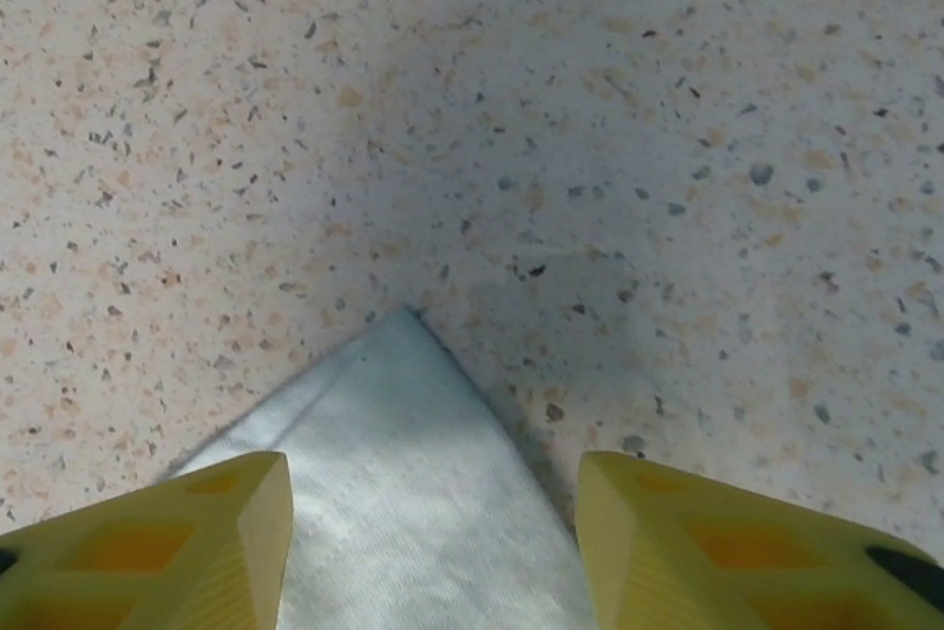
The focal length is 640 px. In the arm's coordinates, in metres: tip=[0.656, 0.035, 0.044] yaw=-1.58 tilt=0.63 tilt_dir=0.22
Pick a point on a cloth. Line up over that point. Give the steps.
Cloth: at (426, 527)
Going straight down, the gripper lands at: (452, 454)
Error right in the image ≈ -0.005 m
Error up in the image ≈ -0.013 m
Image right, in the arm's axes = (cos(yaw), sin(yaw)) = (cos(-1.58), sin(-1.58)) = (-0.009, -1.000)
Image up, in the arm's axes = (-sin(yaw), cos(yaw)) = (1.000, -0.009)
Move = error right × image right + error up × image up = -0.005 × (-0.009, -1.000) + (-0.013) × (1.000, -0.009) = (-0.013, 0.005) m
Goal = tip + move = (0.656, 0.035) + (-0.013, 0.005) = (0.643, 0.040) m
Distance to move = √((-0.013)² + 0.005²) = 0.014 m
Already lined up (within 0.02 m)? 0.014 < 0.02, so yes
